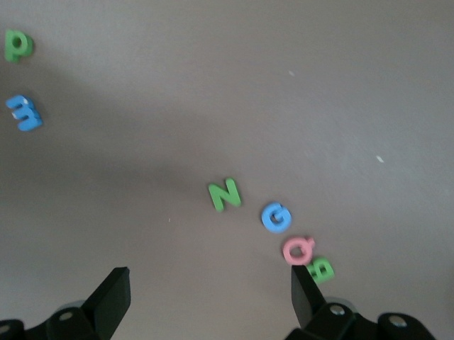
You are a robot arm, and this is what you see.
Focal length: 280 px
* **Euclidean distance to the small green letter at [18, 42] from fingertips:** 32.9 cm.
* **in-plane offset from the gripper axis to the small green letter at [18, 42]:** Left: 22.0 cm / up: 18.4 cm.
